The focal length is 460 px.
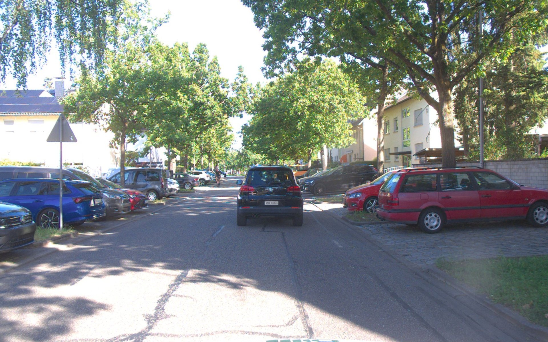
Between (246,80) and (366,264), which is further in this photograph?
(246,80)

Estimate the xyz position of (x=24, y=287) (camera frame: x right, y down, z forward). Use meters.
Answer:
(-4.01, 1.81, 7.29)

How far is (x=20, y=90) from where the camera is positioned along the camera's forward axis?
39.9ft

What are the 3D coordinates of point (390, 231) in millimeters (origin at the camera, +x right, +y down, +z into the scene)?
(2879, 1549, 11797)

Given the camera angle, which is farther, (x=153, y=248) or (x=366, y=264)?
(x=153, y=248)

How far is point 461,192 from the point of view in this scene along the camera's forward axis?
35.8 feet

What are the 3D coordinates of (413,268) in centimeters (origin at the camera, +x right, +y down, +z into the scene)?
(227, 160, 774)

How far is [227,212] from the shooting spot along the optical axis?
18129 millimetres

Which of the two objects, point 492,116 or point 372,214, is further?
point 492,116

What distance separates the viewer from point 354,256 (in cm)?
869

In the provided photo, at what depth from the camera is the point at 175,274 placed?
7.22 metres

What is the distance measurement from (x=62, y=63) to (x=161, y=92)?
8.65m

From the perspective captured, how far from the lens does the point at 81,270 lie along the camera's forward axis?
8163 millimetres

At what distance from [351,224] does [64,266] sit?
7972 mm

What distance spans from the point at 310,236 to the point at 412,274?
408cm

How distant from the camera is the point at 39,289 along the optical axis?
22.9 feet

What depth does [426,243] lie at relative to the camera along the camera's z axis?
384 inches

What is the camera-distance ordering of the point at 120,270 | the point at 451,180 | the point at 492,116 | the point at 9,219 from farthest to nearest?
the point at 492,116 → the point at 451,180 → the point at 9,219 → the point at 120,270

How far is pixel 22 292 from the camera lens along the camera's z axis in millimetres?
6863

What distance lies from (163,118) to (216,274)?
17.6m

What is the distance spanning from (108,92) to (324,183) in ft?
42.3

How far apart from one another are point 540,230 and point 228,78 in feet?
111

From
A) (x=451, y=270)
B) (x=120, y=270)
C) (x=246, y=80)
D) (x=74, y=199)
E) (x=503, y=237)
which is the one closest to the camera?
(x=451, y=270)
